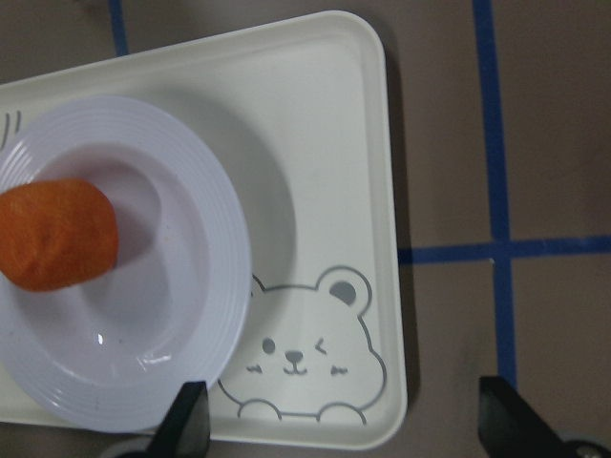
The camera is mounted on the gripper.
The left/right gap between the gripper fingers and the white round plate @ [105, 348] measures 6.3 inches to the left.
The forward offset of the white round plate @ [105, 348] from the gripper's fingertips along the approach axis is 6.2 inches.
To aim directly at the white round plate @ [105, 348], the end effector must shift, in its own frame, down.
